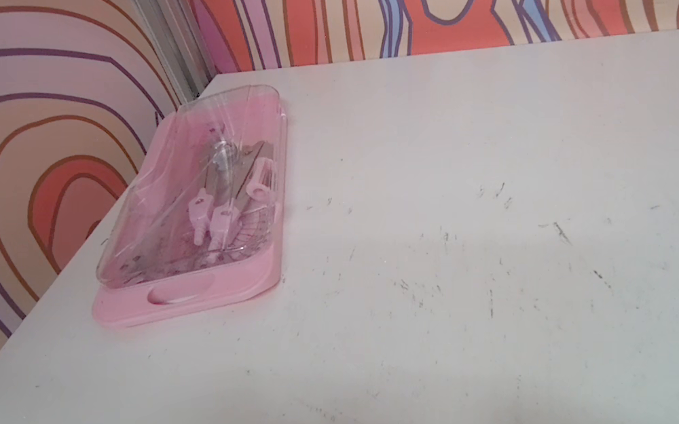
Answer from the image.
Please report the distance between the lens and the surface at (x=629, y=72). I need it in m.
0.321 metres
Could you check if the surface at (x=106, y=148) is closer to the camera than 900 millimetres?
yes
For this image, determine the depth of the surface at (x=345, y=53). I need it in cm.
46.0 centimetres
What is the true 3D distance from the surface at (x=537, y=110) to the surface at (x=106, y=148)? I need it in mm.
344 millimetres
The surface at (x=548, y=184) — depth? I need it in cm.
26.2 centimetres
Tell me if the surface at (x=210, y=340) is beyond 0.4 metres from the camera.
no
